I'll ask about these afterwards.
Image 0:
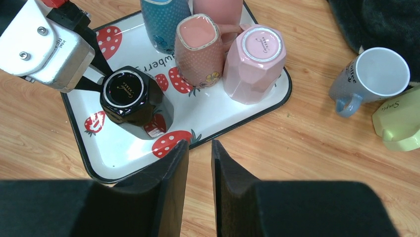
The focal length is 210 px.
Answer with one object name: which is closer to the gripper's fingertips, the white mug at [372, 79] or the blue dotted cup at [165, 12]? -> the blue dotted cup
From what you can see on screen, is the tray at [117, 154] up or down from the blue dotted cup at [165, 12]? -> down
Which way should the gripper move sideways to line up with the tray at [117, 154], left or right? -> left
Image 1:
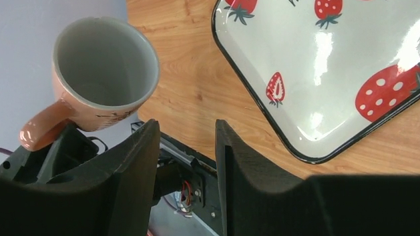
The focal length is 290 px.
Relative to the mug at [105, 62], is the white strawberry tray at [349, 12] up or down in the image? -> up
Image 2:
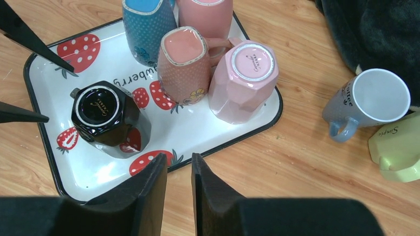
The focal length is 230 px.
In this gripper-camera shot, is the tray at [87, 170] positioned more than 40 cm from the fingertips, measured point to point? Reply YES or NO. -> NO
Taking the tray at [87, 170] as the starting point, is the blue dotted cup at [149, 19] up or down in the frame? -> up
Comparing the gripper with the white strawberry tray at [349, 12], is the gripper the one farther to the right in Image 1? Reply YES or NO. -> NO
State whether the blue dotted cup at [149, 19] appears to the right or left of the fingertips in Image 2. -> left
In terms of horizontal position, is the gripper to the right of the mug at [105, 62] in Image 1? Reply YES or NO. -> YES
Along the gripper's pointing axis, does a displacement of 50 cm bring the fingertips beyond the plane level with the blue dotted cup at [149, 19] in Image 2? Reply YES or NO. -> YES
